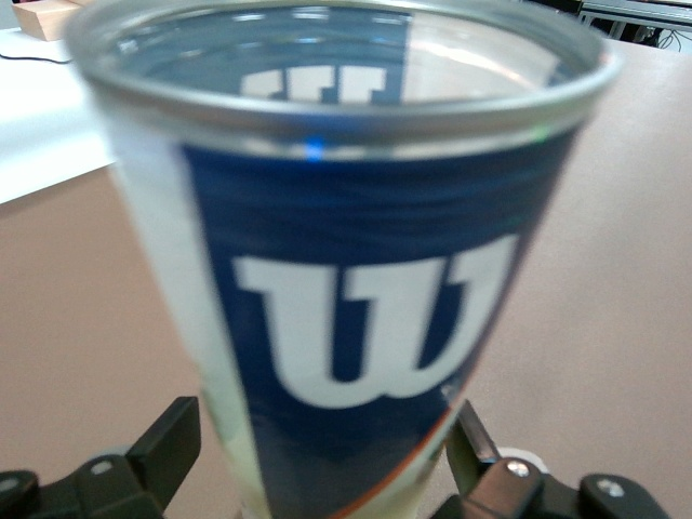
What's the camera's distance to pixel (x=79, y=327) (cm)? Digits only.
27.2
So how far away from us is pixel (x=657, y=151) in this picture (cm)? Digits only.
50.3
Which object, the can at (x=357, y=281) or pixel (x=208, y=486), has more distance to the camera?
pixel (x=208, y=486)
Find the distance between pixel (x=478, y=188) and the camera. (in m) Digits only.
0.141
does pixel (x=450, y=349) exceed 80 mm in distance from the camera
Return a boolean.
True
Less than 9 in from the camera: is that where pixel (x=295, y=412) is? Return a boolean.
True
